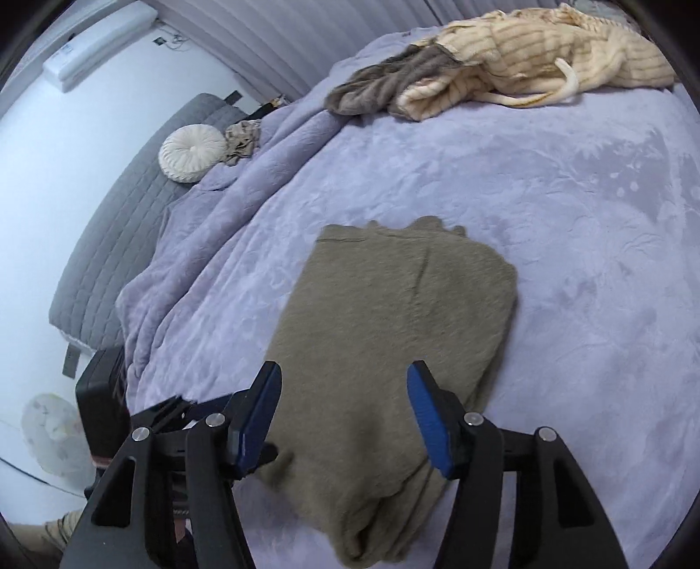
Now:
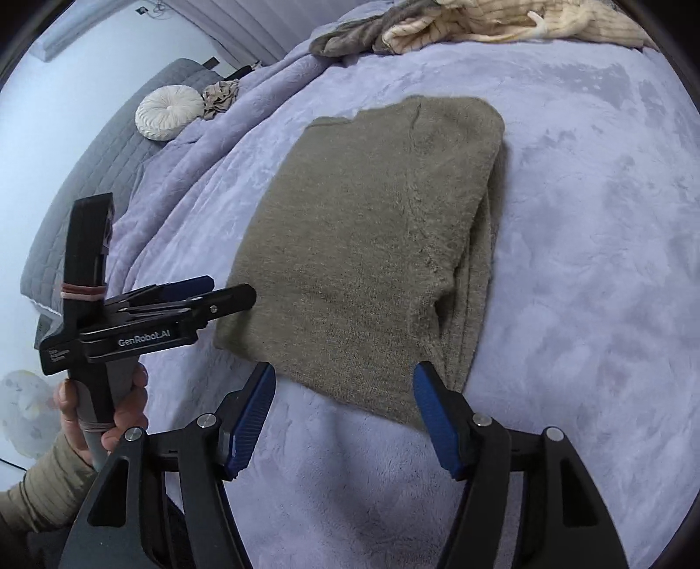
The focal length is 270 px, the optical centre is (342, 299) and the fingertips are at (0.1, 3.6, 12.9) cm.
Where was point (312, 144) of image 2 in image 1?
[325, 261]
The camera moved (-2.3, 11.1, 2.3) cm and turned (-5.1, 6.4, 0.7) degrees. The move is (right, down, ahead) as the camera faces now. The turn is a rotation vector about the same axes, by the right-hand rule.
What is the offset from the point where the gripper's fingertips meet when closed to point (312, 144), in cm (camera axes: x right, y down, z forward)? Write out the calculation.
In image 1: (325, 261)
Lens distortion: too large to triangulate
Depth by eye ~ 24.7 cm
Right of the camera ~ -3.2 cm
Down from the camera ~ -16.2 cm
Offset = (right, down, depth) - fingertips = (-3.2, -16.2, 24.7) - (0.1, 3.6, 12.9) = (-3.3, -19.8, 11.8) cm
Is that point where the fingertips would close? no
